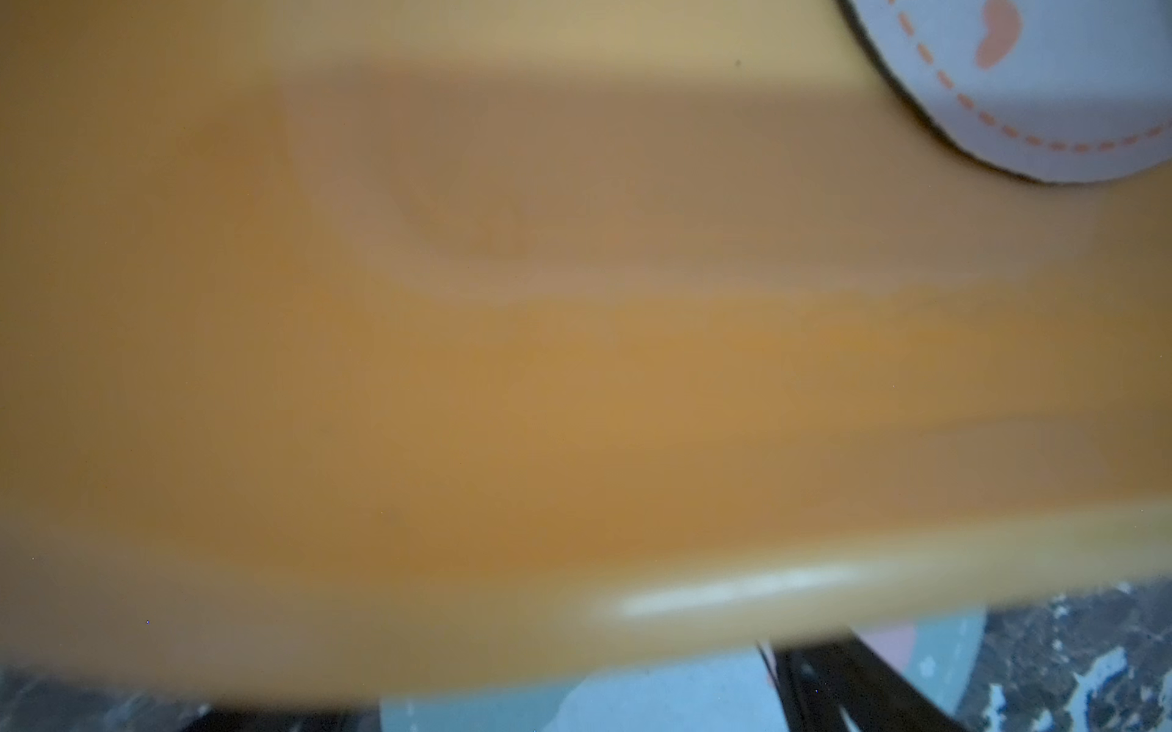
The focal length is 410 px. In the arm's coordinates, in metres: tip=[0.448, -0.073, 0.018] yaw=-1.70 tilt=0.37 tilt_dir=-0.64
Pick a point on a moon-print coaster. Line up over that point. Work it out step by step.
Moon-print coaster: at (1039, 82)
Where the gripper would land: (570, 580)
Gap right in the image ≈ 0.109 m
Gap up in the image ≈ 0.110 m
Image right, in the arm's axes = (cos(yaw), sin(yaw)) = (cos(-1.70), sin(-1.70)) = (-0.129, -0.992)
Image up, in the arm's axes = (-sin(yaw), cos(yaw)) = (0.992, -0.129)
Move = gap right · image right + gap up · image up = 0.109 · (-0.129, -0.992) + 0.110 · (0.992, -0.129) = (0.095, -0.122) m
Goal = tip + move = (0.448, -0.073) + (0.095, -0.122) = (0.543, -0.195) m
Distance to move = √(0.095² + (-0.122)²) = 0.155 m
Already lined up (within 0.02 m)? 0.155 ≥ 0.02, so no
